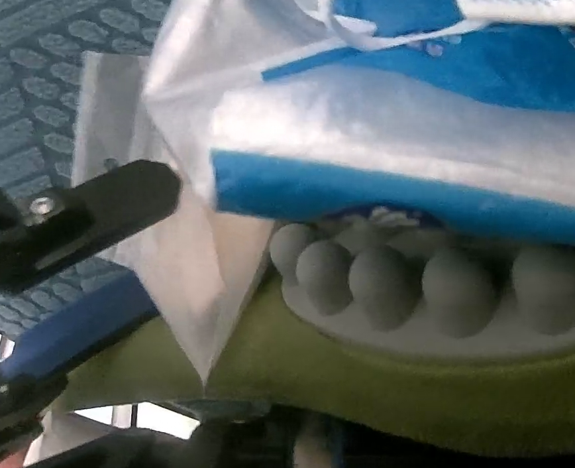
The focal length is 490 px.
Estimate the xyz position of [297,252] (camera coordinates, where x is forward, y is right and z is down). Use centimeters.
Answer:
(9.8, 0.2, 0.4)

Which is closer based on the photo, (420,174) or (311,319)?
(420,174)

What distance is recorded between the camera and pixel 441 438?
7.6 centimetres

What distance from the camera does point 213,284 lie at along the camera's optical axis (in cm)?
11.1

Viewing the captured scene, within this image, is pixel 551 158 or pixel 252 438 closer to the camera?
pixel 551 158

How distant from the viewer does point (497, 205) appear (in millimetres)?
59

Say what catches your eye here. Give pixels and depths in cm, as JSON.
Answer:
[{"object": "blue-white packet", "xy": [430, 134], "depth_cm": 6.0}]

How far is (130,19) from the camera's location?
138 mm

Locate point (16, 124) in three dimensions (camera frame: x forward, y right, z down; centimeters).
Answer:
(15.6, -9.7, -4.1)

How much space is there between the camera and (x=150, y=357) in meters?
0.128

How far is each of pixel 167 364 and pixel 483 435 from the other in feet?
0.275

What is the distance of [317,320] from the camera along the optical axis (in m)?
0.094

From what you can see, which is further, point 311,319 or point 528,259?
point 311,319

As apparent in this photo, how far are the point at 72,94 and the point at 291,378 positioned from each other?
0.121 m

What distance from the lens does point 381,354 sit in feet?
0.280

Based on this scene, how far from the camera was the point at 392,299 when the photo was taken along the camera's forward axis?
81 mm

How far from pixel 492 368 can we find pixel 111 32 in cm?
14.1
